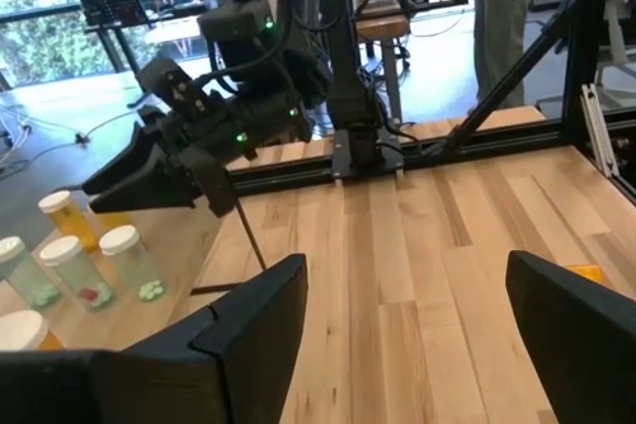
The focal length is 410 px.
[request] Side offset from my fingertips to the white cap at pixel (x=1, y=251)?
[reply] 11.6 in to the left
[request] Quick check: fingertips to the white cap at pixel (x=1, y=251), along the approach axis, how far?
[reply] about 7.3 in
